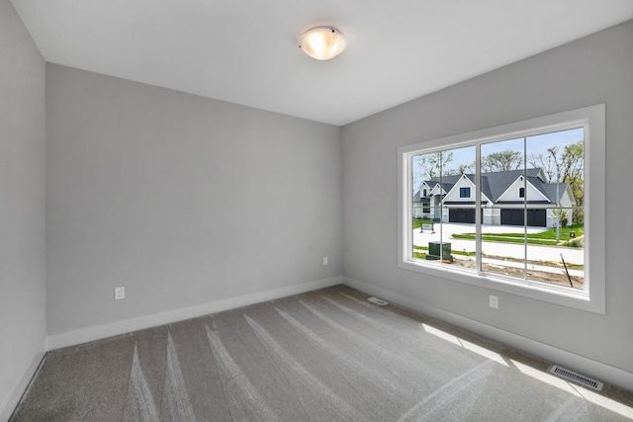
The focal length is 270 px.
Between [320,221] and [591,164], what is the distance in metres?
3.06

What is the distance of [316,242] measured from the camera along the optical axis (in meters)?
4.24

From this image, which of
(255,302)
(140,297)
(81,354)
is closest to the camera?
(81,354)

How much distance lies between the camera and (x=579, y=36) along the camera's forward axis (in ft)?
6.91

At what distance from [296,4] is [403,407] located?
2.75m

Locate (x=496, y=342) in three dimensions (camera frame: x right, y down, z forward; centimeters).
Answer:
(173, 126, 260)

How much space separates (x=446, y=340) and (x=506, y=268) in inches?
36.5

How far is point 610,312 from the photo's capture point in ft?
6.64

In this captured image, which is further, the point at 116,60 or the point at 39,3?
the point at 116,60

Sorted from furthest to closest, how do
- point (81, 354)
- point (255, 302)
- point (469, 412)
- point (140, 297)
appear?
point (255, 302) → point (140, 297) → point (81, 354) → point (469, 412)

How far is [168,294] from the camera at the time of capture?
3.03 m

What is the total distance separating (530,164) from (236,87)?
10.0 ft

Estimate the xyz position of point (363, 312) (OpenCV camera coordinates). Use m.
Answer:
(0.58, 1.25, 3.31)

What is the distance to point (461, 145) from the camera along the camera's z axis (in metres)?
2.99

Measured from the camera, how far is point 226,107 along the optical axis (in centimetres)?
338

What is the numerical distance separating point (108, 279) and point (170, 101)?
1.99 meters

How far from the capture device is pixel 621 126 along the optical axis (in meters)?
1.97

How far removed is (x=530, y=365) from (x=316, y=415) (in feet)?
6.07

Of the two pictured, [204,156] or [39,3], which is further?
[204,156]

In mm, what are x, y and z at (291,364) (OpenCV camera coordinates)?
(-212, 1286, 2270)

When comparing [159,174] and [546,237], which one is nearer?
[546,237]

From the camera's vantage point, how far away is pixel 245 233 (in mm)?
3568

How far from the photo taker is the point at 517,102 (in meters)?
2.48
